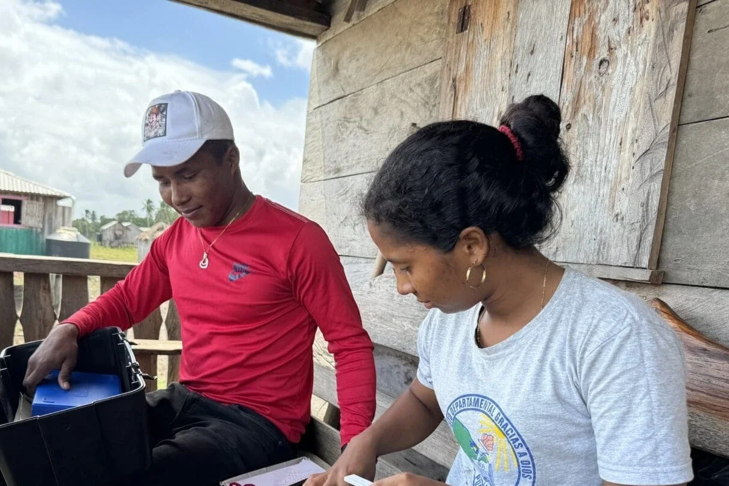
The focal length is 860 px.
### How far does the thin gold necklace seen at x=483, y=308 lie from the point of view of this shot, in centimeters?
About 128.5 centimeters

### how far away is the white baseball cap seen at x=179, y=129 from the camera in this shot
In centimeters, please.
About 166.6 centimeters

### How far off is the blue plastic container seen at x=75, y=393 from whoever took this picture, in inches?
About 61.4 inches

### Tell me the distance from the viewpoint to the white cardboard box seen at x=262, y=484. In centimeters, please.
About 151.4 centimeters

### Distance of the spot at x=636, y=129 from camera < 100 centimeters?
Nope

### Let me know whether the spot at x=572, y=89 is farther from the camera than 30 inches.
Yep

